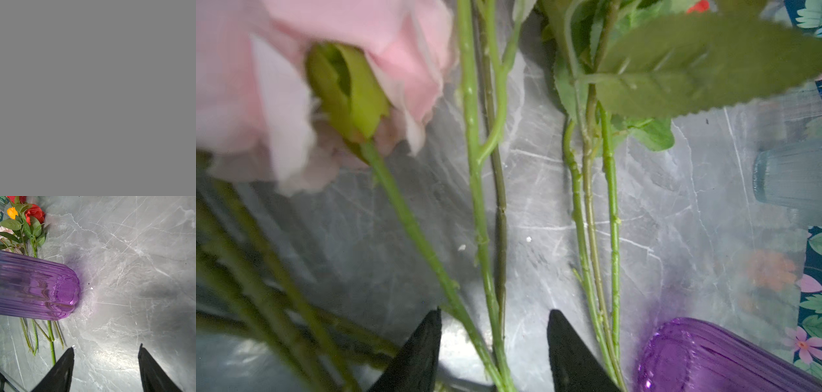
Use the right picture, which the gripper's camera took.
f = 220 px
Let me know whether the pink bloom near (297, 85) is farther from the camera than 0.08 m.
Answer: nope
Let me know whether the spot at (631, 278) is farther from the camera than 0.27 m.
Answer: nope
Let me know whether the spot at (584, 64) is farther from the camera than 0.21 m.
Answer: nope
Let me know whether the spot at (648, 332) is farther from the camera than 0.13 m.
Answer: yep
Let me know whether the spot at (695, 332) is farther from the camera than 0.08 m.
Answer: yep
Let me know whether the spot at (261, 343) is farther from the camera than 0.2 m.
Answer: nope
